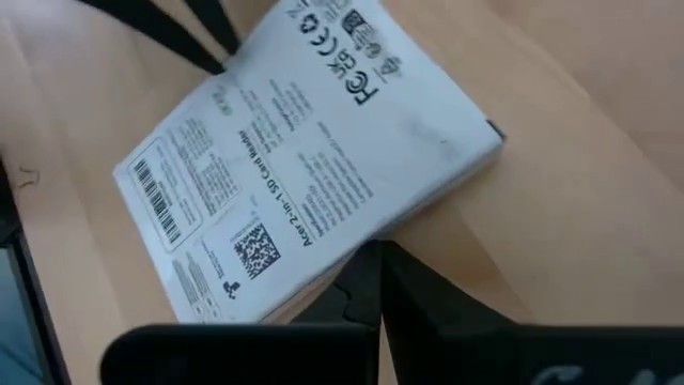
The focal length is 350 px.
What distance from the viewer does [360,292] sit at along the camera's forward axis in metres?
0.070

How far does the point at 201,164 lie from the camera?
0.120 metres

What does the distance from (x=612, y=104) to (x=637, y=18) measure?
24 millimetres

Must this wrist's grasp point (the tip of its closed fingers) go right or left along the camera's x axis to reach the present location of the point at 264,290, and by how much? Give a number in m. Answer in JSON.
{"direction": "left", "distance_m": 0.035}

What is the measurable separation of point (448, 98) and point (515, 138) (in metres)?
0.025

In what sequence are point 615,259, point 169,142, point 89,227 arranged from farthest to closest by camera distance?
point 89,227 → point 169,142 → point 615,259

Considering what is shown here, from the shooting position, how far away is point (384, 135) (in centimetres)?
9.9

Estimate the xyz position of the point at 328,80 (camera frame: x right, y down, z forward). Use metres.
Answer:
(-0.004, -0.035, 0.106)

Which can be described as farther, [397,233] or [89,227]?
[89,227]

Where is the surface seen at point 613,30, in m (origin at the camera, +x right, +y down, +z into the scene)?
(0.075, -0.045, 0.095)

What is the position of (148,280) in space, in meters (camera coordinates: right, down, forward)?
(-0.085, 0.037, 0.150)

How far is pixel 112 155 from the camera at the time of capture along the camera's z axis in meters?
0.165

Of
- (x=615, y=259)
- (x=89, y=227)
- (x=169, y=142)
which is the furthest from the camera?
(x=89, y=227)

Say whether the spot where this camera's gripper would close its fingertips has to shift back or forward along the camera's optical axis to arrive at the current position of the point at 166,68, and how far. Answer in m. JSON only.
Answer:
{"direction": "forward", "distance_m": 0.047}

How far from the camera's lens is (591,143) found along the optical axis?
0.094 meters

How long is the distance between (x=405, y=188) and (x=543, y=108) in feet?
0.154

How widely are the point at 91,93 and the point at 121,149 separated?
0.129 ft

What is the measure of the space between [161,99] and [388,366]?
0.144m

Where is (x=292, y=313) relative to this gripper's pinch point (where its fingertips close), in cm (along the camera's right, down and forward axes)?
(-2.8, 2.2, 0.8)

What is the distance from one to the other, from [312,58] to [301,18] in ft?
0.049

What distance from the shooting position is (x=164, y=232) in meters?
0.123

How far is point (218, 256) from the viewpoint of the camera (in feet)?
0.376

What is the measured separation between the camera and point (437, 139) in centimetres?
9.4

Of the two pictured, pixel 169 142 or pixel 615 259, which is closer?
pixel 615 259

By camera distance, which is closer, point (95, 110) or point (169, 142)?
point (169, 142)

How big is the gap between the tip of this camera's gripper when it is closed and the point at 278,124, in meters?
0.051

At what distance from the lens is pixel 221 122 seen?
0.118 meters
